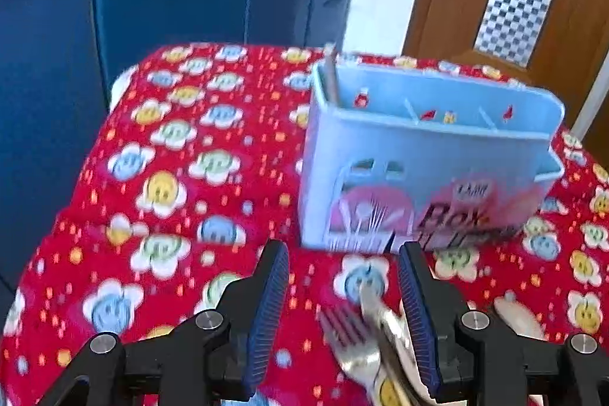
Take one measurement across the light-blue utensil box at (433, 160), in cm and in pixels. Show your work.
Actual size ≈ 12.2 cm
Edges: (426, 247), (441, 72)
Apparent size = sqrt((441 - 426)^2 + (247 - 72)^2) = 176 px
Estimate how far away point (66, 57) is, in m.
0.475
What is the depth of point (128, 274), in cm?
19.3
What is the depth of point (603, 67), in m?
1.257
